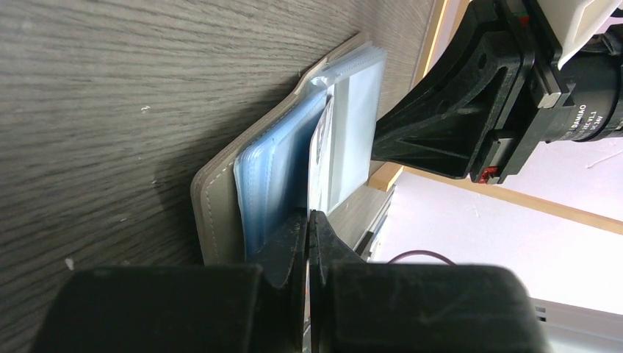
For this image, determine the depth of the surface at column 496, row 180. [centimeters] 20.4 centimeters.
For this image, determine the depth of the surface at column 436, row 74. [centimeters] 19.3 centimeters.
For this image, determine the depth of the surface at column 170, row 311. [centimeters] 3.1 centimeters.
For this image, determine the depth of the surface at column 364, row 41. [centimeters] 19.7 centimeters.
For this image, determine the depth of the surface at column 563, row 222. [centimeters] 56.9 centimeters.
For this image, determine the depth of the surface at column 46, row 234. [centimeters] 6.1 centimeters.
